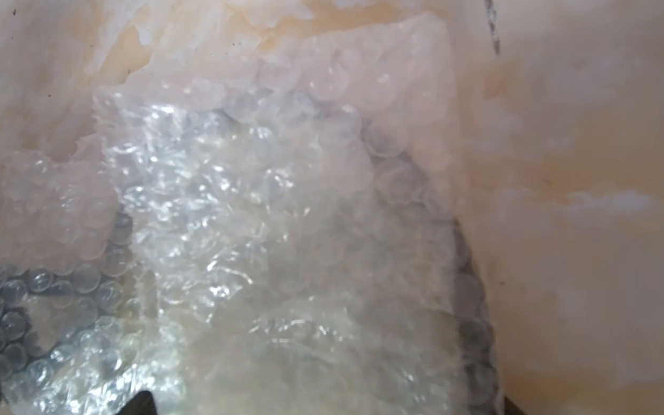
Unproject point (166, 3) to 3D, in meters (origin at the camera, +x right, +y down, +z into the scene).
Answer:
(-0.083, -0.094, 0.171)

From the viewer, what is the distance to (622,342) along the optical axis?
0.303 ft

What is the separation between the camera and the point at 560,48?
10.2cm

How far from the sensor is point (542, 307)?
0.327ft

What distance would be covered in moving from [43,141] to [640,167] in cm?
28.2

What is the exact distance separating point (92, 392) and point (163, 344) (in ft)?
0.109

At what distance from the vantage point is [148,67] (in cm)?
17.2

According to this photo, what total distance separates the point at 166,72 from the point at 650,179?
181 millimetres

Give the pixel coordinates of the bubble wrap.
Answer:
(262, 257)

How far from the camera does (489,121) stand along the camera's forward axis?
108mm

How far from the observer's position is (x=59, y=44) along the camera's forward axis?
0.690 feet

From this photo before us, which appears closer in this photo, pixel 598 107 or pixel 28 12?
pixel 598 107

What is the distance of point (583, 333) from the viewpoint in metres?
0.095

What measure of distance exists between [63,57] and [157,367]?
0.629 ft

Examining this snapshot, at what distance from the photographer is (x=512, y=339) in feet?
0.333

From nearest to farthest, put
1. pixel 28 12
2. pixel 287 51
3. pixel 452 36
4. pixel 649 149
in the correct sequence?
pixel 649 149 → pixel 452 36 → pixel 287 51 → pixel 28 12

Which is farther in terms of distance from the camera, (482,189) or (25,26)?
(25,26)

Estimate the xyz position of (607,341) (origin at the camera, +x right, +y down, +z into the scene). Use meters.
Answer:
(0.068, 0.031, 0.093)
